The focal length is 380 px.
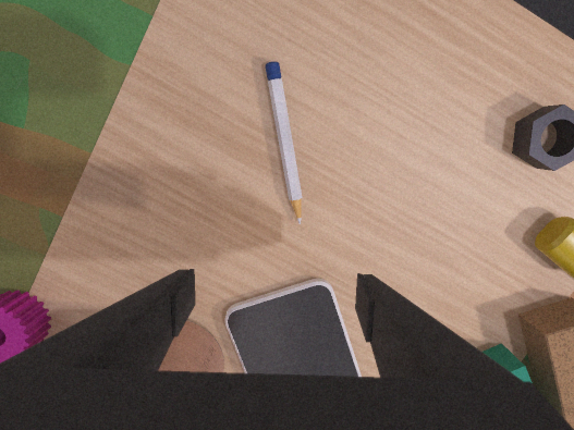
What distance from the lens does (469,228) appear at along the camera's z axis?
0.244 m

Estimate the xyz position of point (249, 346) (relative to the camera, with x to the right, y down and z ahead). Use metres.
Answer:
(-0.024, 0.086, 0.250)

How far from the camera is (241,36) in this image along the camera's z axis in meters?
0.218

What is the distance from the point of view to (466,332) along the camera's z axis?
25.9 centimetres

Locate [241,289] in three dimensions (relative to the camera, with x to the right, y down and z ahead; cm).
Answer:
(-3.0, 4.8, 25.1)

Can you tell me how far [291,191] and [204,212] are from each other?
5.7cm

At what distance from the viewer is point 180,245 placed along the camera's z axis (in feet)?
0.800

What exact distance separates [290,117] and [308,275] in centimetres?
10.1

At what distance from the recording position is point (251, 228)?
24.2 cm

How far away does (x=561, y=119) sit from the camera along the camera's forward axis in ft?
0.700

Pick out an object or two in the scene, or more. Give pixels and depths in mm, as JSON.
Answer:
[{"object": "box", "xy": [573, 361], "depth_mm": 233}, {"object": "nut", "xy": [565, 137], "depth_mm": 225}, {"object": "phone", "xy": [292, 332], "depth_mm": 248}, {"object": "pencil", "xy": [284, 135], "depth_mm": 223}, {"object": "gear", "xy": [10, 317], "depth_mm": 228}]

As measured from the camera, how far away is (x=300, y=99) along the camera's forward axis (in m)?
0.226

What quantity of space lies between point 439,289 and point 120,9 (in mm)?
257

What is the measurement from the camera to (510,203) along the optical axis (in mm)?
240

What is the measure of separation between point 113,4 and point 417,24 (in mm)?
172
